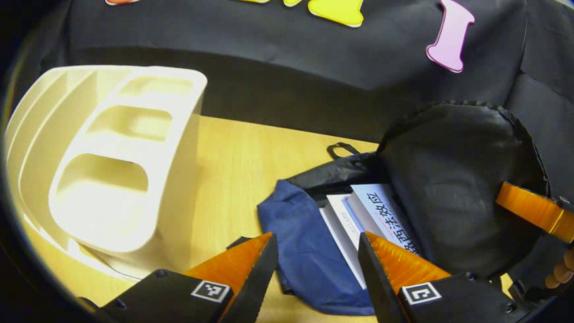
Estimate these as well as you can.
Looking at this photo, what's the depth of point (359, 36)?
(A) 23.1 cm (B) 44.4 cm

B

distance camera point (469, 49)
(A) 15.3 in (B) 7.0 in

A

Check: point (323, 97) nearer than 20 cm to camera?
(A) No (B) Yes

A

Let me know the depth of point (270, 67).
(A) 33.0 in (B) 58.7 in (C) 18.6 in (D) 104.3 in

C

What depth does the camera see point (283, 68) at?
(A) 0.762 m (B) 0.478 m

B

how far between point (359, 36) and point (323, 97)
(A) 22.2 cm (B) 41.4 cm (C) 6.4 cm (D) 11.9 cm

A

